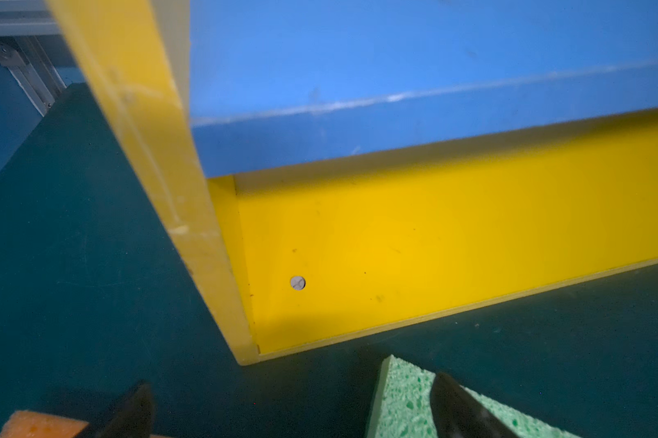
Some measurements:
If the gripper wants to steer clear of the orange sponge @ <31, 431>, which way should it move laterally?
Right.

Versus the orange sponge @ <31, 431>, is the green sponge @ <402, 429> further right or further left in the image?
Right.

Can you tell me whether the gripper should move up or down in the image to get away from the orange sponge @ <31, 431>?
Up.

